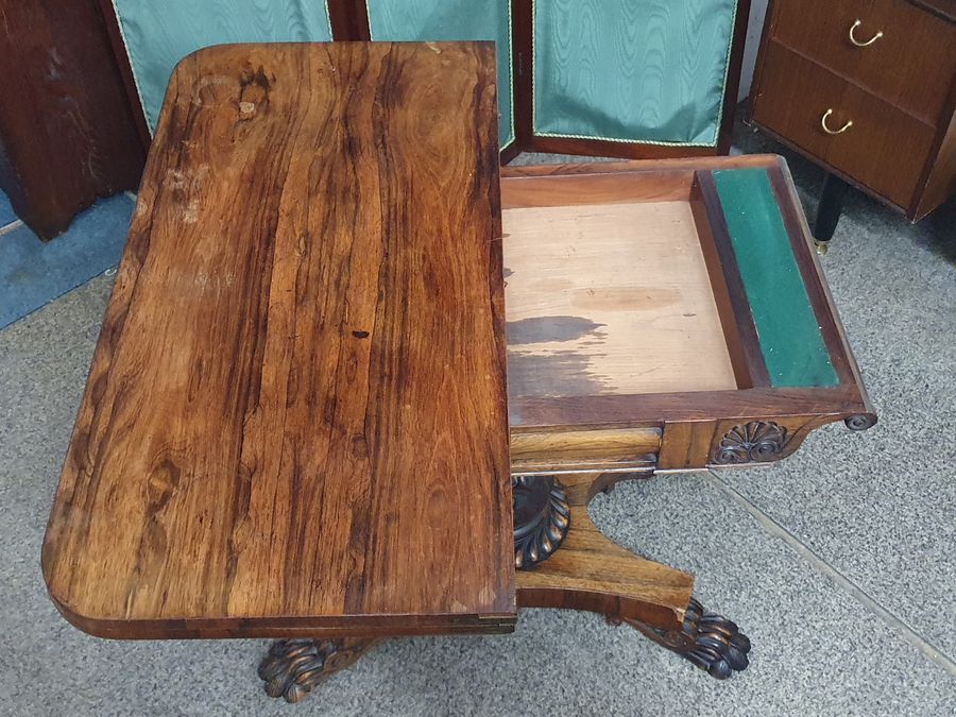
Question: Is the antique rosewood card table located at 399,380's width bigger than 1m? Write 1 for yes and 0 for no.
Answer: 0

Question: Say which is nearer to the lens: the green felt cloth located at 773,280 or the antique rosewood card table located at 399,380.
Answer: Of the green felt cloth located at 773,280 and the antique rosewood card table located at 399,380, the shallower in depth is the antique rosewood card table.

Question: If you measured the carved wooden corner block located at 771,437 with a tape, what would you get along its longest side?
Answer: The actual length of the carved wooden corner block located at 771,437 is close to 0.19m.

